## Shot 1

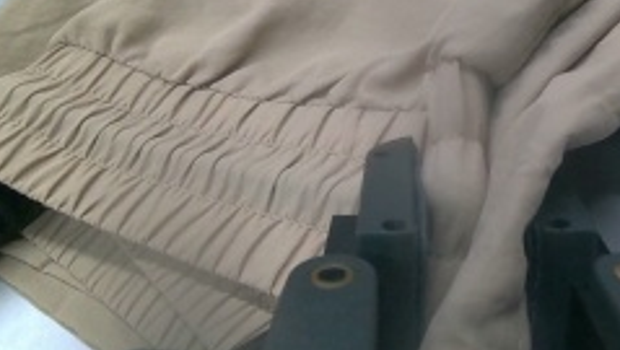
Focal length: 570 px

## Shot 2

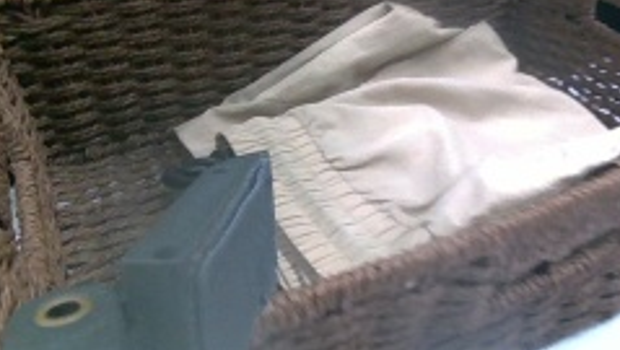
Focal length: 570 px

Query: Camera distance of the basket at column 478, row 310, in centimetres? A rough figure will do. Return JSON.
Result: {"result_cm": 20}
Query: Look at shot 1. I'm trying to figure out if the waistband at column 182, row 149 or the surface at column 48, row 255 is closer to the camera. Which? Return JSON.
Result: {"result": "waistband at column 182, row 149"}
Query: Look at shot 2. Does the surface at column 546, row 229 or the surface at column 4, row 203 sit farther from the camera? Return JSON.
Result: {"result": "surface at column 4, row 203"}
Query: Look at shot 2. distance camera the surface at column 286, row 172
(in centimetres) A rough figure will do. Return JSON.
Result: {"result_cm": 33}
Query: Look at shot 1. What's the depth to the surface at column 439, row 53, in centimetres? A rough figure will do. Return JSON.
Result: {"result_cm": 11}
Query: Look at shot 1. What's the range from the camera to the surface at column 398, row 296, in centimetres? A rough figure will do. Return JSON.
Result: {"result_cm": 8}
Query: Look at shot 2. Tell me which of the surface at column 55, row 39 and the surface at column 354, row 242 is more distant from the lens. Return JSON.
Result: {"result": "surface at column 55, row 39"}
